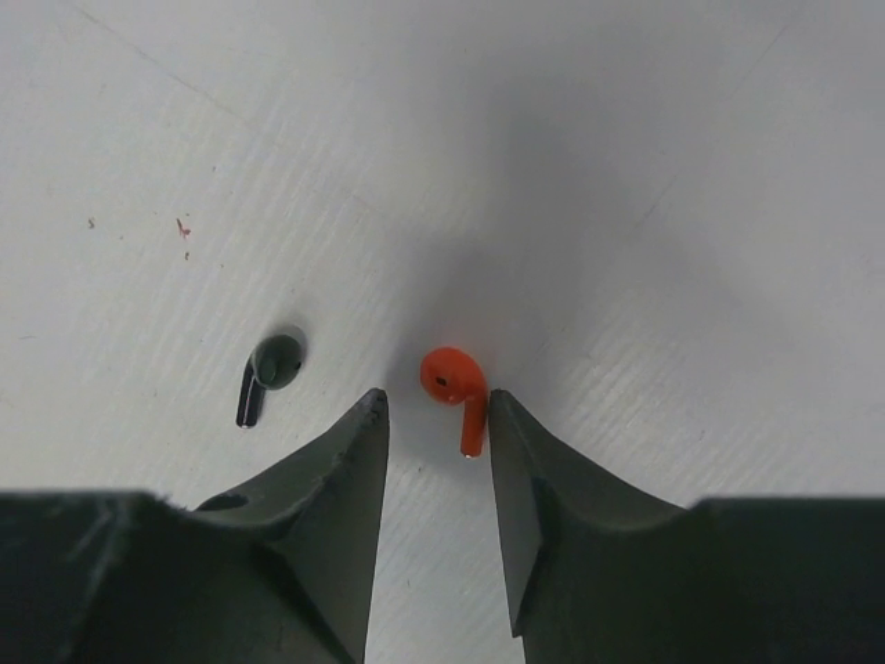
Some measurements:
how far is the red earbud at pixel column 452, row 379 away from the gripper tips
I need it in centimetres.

0.7 cm

